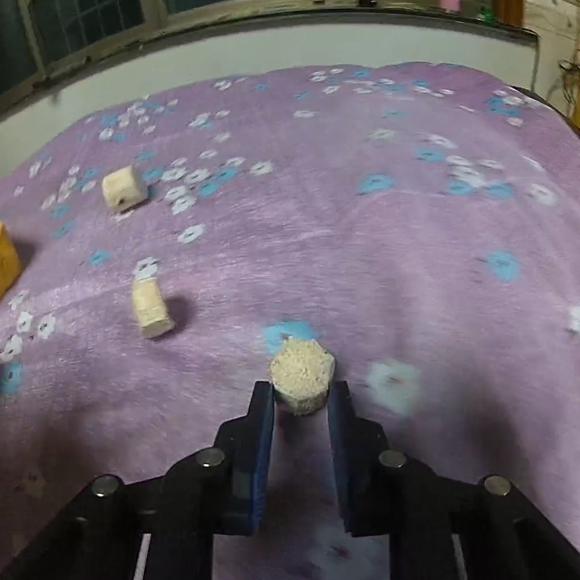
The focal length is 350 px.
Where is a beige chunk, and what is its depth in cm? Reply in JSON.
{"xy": [302, 374], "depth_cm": 11.9}
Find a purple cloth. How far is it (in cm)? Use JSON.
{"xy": [443, 272], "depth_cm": 15.5}
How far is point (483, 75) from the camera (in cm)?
37.8
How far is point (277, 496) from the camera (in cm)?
11.1
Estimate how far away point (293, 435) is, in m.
0.125
